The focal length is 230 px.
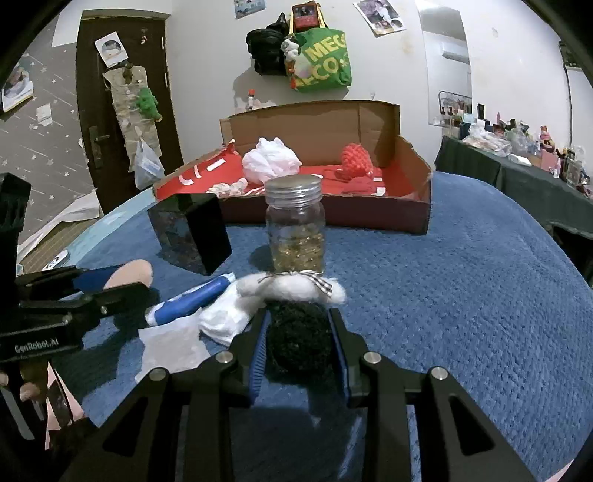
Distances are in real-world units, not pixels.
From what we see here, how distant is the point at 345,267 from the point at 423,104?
1310 mm

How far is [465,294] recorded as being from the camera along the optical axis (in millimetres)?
141

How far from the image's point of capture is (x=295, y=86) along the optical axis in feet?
3.059

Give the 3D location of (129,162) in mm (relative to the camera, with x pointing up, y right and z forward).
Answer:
(588, -1042, 1033)

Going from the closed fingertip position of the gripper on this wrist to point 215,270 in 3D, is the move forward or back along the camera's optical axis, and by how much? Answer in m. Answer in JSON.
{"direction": "forward", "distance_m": 0.071}

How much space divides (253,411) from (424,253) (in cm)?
18.7

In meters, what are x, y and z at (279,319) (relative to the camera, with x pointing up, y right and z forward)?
(-0.030, -0.009, 0.106)

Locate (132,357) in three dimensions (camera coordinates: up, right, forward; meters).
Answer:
(-0.073, -0.121, 0.122)

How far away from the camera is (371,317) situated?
0.141m

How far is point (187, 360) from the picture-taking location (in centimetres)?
11.6

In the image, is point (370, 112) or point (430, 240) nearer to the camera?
point (430, 240)

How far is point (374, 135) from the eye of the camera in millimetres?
372

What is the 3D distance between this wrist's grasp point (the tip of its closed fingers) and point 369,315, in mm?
49

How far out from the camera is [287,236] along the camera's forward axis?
0.508ft

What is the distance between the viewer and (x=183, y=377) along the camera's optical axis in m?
0.068

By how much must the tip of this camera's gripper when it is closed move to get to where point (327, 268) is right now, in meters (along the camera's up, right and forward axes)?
(0.027, 0.024, 0.058)

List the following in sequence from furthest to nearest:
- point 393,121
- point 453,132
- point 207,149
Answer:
point 207,149 → point 453,132 → point 393,121

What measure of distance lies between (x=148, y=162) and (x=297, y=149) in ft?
3.760

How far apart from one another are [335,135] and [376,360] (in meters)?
0.427

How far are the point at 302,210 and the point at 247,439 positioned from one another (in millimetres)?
138

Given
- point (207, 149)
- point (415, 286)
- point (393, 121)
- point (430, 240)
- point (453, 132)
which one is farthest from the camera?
point (207, 149)

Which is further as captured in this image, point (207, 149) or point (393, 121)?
point (207, 149)

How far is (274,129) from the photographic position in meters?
0.418

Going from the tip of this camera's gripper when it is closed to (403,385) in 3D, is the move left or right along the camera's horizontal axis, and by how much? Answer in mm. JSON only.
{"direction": "right", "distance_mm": 33}

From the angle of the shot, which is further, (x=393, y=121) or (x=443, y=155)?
(x=443, y=155)

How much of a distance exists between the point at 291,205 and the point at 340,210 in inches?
3.47

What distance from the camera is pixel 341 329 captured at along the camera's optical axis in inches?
3.75
